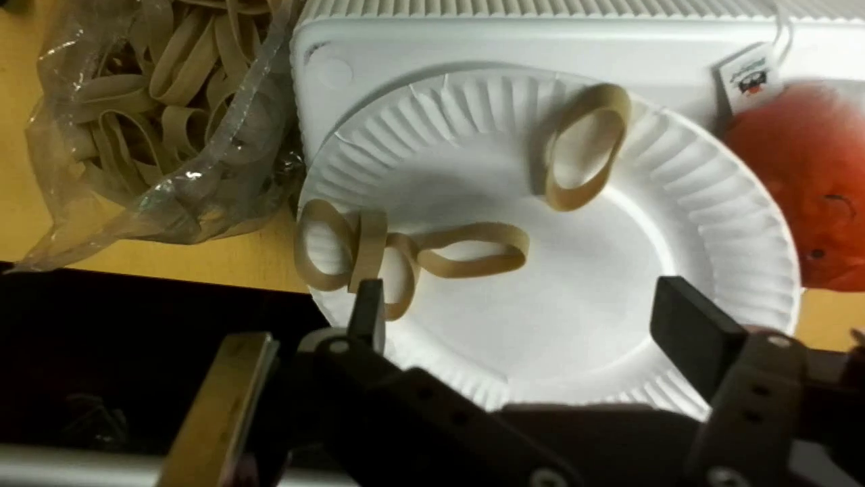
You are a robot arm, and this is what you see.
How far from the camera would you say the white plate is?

0.275 meters

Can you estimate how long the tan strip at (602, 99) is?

0.053 meters

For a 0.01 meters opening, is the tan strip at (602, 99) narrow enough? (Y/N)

N

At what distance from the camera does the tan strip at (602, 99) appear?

0.172 meters

